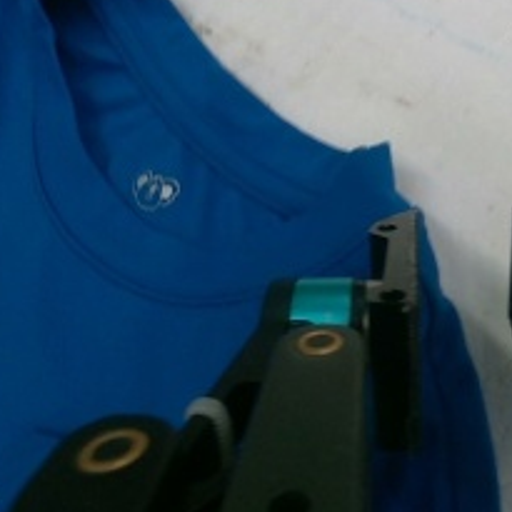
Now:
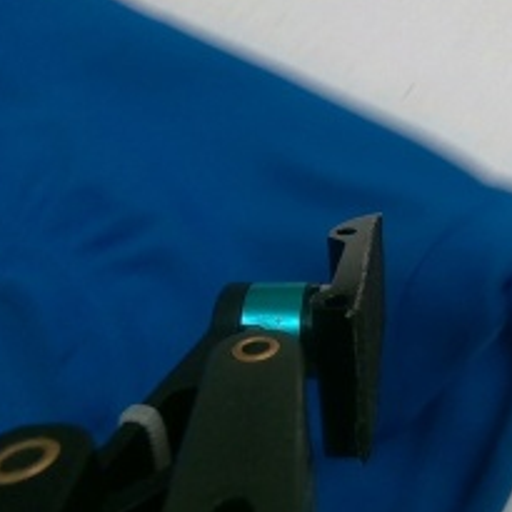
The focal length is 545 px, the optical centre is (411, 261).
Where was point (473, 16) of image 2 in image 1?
out of view
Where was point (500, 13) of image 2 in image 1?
out of view
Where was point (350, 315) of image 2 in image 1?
on the gripper
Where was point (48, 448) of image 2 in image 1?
on the gripper
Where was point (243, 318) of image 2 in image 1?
on the gripper
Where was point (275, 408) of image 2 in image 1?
on the gripper
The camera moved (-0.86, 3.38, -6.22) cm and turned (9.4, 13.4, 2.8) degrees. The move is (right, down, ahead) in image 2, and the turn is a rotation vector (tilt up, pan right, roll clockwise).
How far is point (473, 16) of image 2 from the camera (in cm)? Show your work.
In image 1: out of view, so can't triangulate
Depth ≈ 24.5 cm
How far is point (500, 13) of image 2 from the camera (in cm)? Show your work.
In image 1: out of view, so can't triangulate
Depth ≈ 24.6 cm
